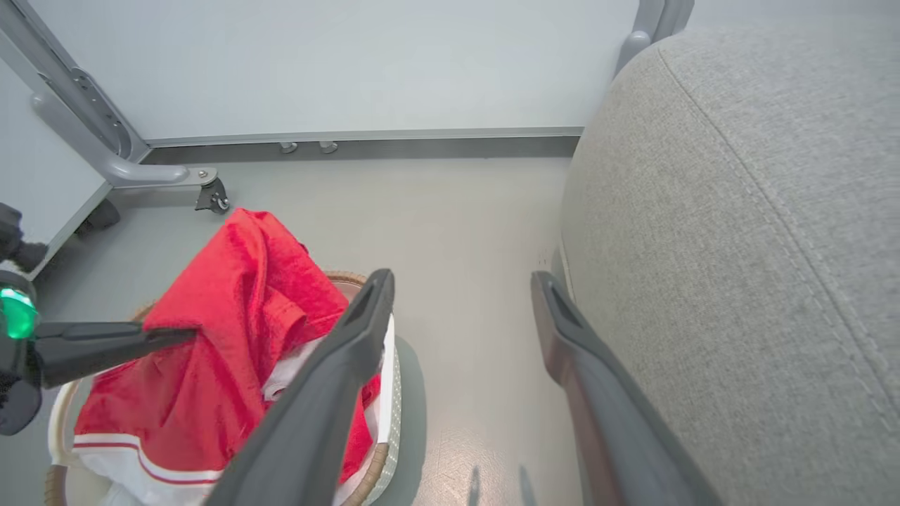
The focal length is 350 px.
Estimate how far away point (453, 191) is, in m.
0.647
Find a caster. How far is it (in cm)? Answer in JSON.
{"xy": [214, 197], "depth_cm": 62.5}
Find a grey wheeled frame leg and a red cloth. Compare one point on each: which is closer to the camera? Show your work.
Grey wheeled frame leg: at (326, 145), depth: about 72.8 cm
Red cloth: at (179, 399), depth: about 26.9 cm
Depths: 26.9 < 72.8
Closer: red cloth
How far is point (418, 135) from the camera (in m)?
0.655
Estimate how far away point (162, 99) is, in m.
0.626
